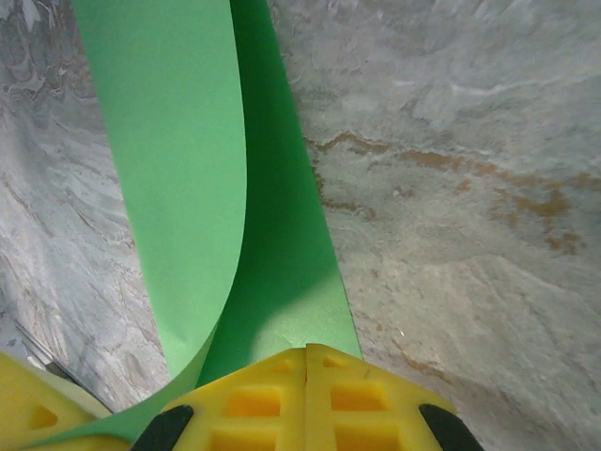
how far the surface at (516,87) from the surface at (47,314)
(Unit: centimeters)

48.7 centimeters

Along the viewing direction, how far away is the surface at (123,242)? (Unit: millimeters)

194 millimeters

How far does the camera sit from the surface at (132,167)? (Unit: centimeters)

15.9 centimeters

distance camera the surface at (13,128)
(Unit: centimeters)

26.7 centimeters

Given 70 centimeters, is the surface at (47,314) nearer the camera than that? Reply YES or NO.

YES

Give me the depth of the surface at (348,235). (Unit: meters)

0.094 meters

